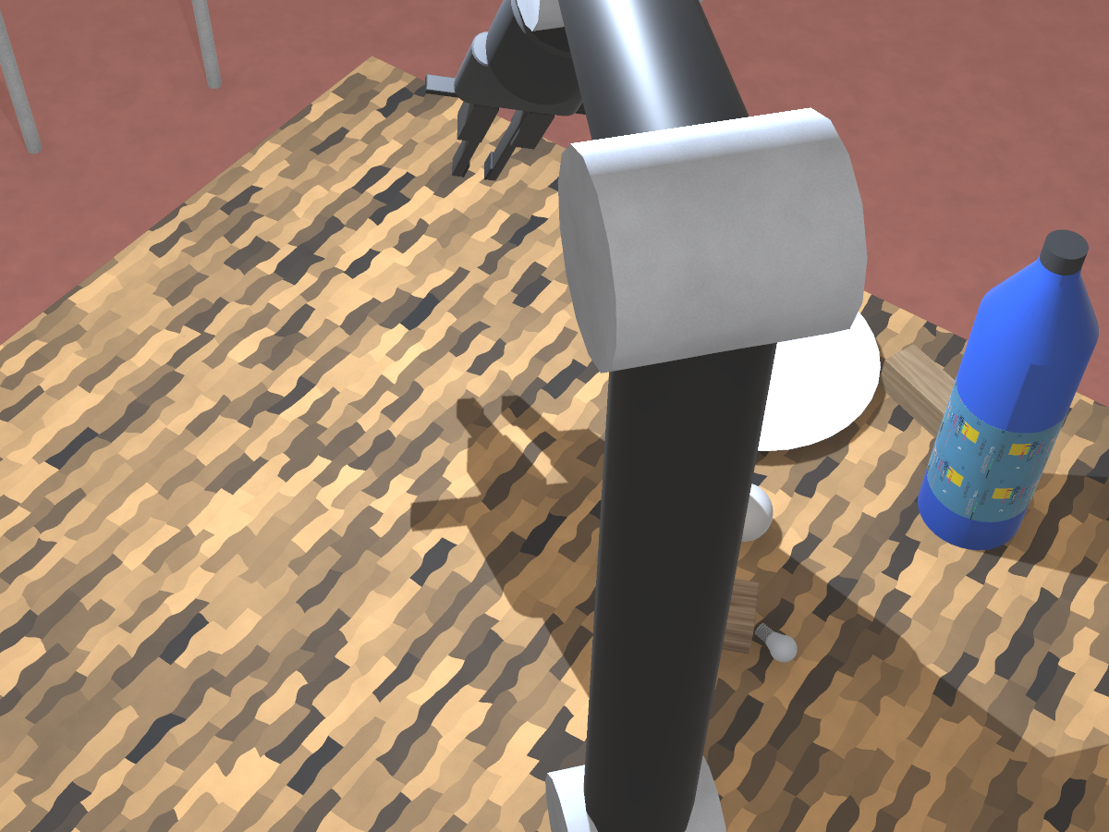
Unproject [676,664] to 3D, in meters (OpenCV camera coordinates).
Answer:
(0.061, 0.123, 0.774)

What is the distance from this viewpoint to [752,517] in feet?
4.186

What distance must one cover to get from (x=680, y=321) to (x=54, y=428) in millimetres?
946

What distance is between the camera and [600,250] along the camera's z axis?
565 millimetres

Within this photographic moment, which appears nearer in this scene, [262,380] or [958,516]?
[958,516]

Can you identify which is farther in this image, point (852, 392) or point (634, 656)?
point (852, 392)

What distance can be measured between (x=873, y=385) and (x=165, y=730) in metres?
0.673

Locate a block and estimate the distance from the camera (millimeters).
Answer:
(918, 386), 1377 millimeters

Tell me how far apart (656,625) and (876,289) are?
7.119 ft

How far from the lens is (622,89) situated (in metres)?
0.652

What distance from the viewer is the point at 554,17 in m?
0.852

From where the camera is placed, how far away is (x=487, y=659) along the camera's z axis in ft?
4.047

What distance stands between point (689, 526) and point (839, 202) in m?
0.179

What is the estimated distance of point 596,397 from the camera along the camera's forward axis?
140.9 cm

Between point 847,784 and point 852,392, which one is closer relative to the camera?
point 847,784

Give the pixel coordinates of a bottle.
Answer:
[1010,398]

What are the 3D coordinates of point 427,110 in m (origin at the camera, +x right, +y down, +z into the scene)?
(-0.135, -0.325, 1.664)

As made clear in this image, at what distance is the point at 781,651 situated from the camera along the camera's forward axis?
122.2 centimetres

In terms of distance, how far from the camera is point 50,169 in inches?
117.91
